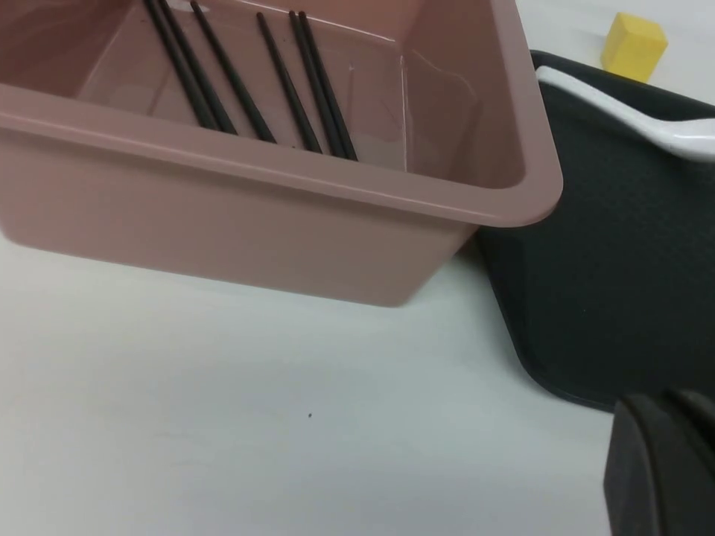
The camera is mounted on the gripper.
[request] What depth does the camera see pixel (7, 41) at (meters)?
[reply] 0.274 metres
[request] Estimate depth: pixel (220, 322). Answer in meters.
[reply] 0.262 metres
[request] Please compute the straight-line distance between pixel (493, 334) and pixel (220, 322). Answer in meters.
[reply] 0.116 metres
[request] What is the direct line distance between pixel (487, 173) and pixel (509, 237) (meters)?
[reply] 0.067 metres
